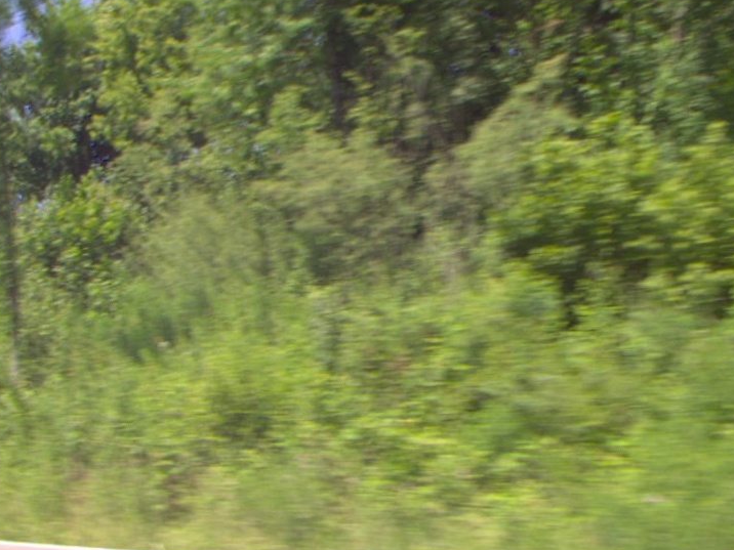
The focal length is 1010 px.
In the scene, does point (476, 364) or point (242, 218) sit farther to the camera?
point (242, 218)

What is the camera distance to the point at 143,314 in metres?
19.1

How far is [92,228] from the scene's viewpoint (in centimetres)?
2133

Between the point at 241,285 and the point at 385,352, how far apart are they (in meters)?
5.62

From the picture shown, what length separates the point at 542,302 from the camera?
12842mm

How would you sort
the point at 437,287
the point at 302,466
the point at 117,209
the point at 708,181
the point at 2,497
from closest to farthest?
the point at 302,466 < the point at 2,497 < the point at 708,181 < the point at 437,287 < the point at 117,209

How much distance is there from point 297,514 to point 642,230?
6715mm

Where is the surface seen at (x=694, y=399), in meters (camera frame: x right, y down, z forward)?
(3.20, 1.23, 10.52)

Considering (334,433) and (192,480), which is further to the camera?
(334,433)

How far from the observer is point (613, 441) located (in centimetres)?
1182

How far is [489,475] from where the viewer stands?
10.7 m

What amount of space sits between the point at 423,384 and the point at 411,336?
2.90 ft

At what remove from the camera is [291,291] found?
18.3 m

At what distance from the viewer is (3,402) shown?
14.9 m

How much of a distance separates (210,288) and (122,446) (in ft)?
23.9

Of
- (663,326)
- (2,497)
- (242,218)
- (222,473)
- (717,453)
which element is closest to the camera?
(717,453)

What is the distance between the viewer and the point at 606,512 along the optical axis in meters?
8.10

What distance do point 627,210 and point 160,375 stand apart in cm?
669

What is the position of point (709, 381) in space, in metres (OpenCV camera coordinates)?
(3.25, 1.02, 10.28)

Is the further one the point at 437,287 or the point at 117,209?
the point at 117,209

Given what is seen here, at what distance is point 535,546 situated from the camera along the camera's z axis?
777 centimetres

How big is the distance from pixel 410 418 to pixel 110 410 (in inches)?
181

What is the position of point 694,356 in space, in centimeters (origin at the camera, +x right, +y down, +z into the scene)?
(368, 95, 1218)
